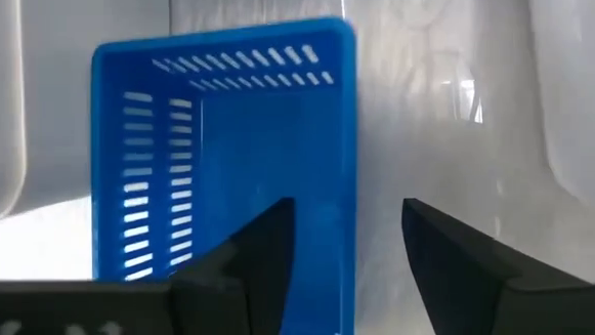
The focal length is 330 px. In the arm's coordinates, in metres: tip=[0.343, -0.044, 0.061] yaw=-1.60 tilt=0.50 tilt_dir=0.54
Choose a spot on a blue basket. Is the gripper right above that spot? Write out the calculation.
Blue basket: pixel (224, 129)
Spot straight below the gripper: (350, 212)
Offset right in the image ~ -0.081 m
Offset up in the image ~ 0.038 m
Image right, in the arm's axes = (cos(yaw), sin(yaw)) = (cos(-1.60), sin(-1.60)) = (-0.029, -1.000)
Image up, in the arm's axes = (-sin(yaw), cos(yaw)) = (1.000, -0.029)
Move = offset right * image right + offset up * image up = -0.081 * (-0.029, -1.000) + 0.038 * (1.000, -0.029) = (0.040, 0.080) m
New position = tip + move = (0.343, -0.044) + (0.040, 0.080) = (0.383, 0.036) m
Length of the move = sqrt(0.040**2 + 0.080**2) = 0.089 m
Lined up (within 0.02 m)? 0.089 >= 0.02, so no
